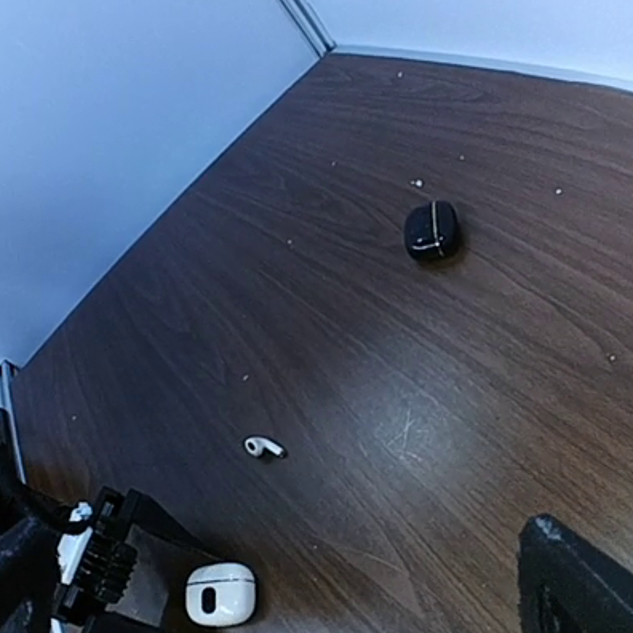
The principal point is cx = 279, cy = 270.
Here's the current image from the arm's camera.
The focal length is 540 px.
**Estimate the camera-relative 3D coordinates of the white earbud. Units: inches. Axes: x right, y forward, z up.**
(-0.7, 15.6, -5.2)

